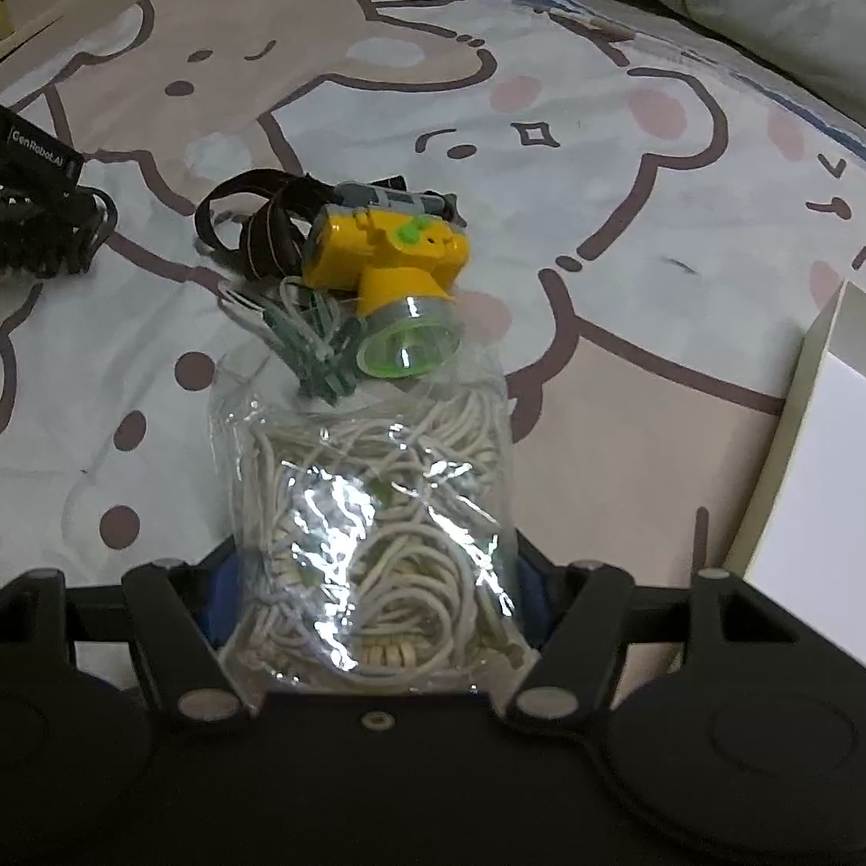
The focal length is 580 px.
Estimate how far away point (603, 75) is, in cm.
35.9
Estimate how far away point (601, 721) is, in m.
0.052
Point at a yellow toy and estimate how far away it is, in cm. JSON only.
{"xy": [402, 261], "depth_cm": 24.4}
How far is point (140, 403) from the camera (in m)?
0.256
